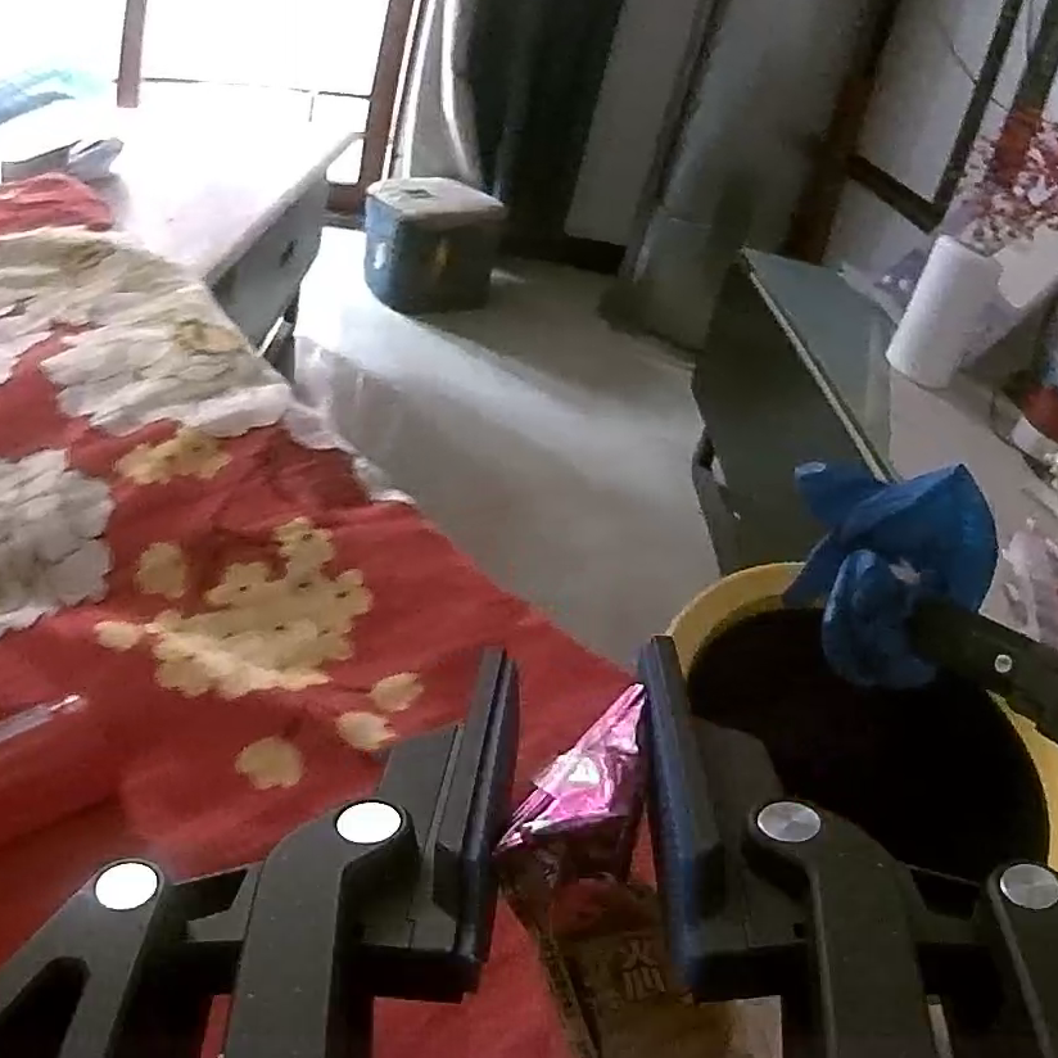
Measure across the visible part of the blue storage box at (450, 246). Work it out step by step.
True size ≈ 31.7 cm
Opposite edges: (364, 246), (500, 246)
Apparent size = 500 - 364 = 136 px
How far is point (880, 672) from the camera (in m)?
0.222
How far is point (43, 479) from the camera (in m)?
0.272
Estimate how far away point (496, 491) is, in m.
1.326
